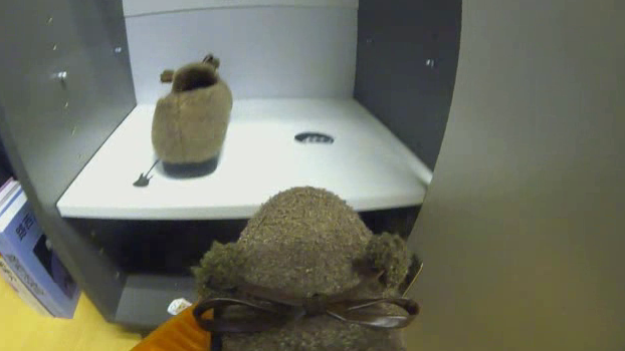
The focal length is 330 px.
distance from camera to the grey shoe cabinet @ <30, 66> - 164 mm.
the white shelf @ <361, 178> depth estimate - 275 mm.
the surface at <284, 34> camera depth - 421 mm.
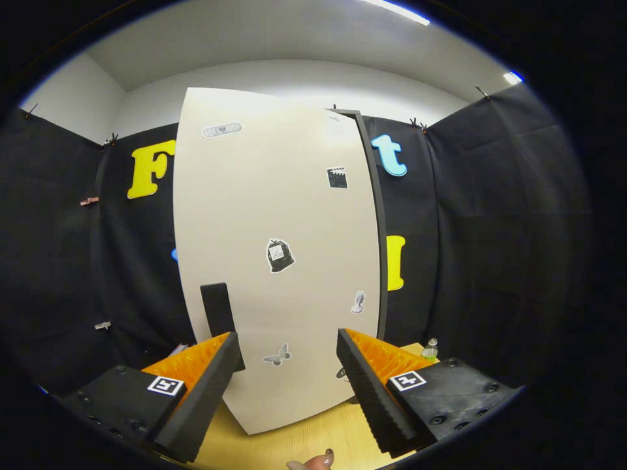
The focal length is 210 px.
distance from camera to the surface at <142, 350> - 608 mm.
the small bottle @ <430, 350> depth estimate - 552 mm.
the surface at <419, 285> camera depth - 998 mm.
